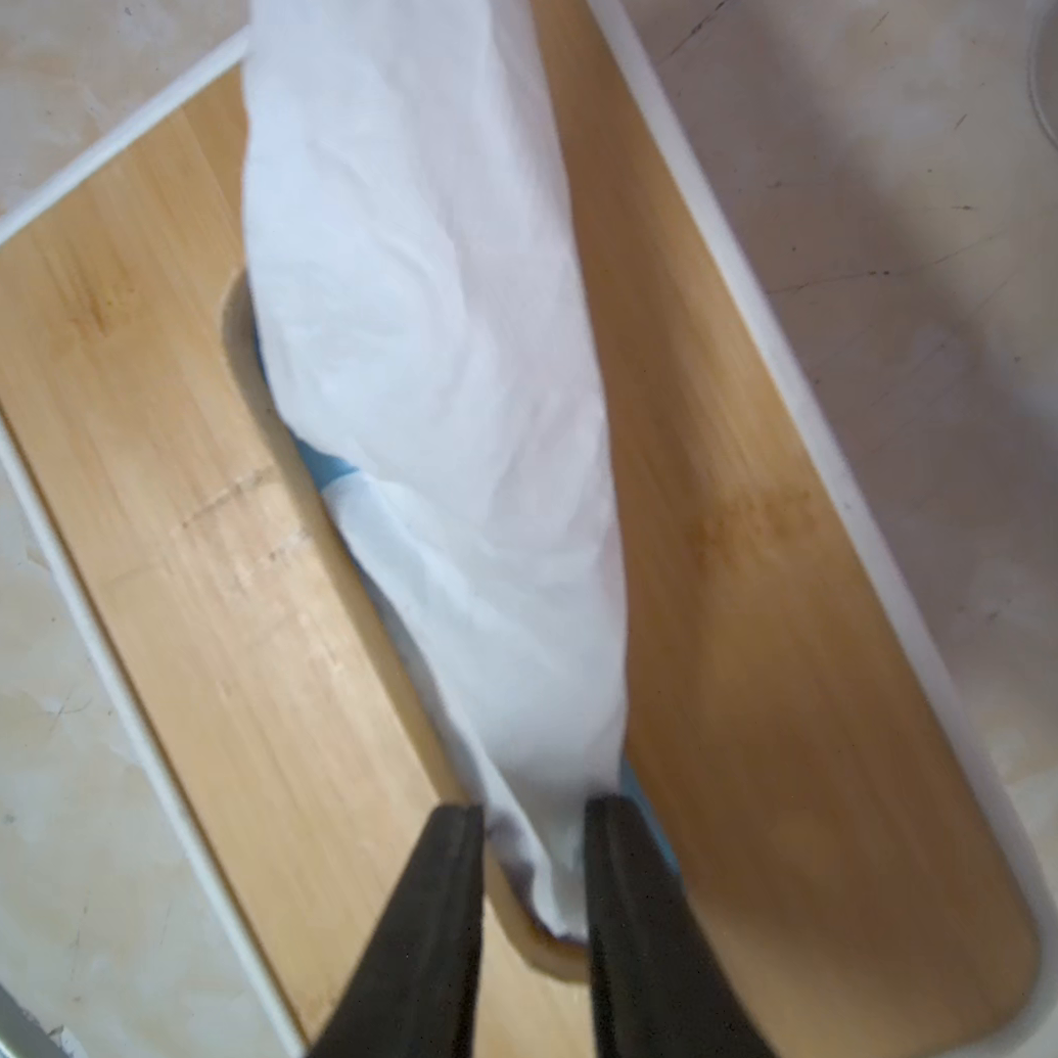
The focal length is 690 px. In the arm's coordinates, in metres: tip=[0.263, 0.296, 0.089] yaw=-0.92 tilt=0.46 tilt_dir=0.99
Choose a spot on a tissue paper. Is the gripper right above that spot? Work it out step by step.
Tissue paper: pixel (440, 286)
Spot straight below the gripper: (580, 670)
Gap right in the image ~ -0.008 m
Gap up in the image ~ 0.069 m
Image right, in the arm's axes = (cos(yaw), sin(yaw)) = (cos(-0.92), sin(-0.92)) = (0.606, -0.796)
Image up, in the arm's axes = (-sin(yaw), cos(yaw)) = (0.796, 0.606)
Move = gap right * image right + gap up * image up = -0.008 * (0.606, -0.796) + 0.069 * (0.796, 0.606) = (0.050, 0.048) m
New position = tip + move = (0.263, 0.296) + (0.050, 0.048) = (0.313, 0.344) m
Length of the move = sqrt(0.050**2 + 0.048**2) = 0.069 m
Lined up (within 0.02 m)? 0.069 >= 0.02, so no
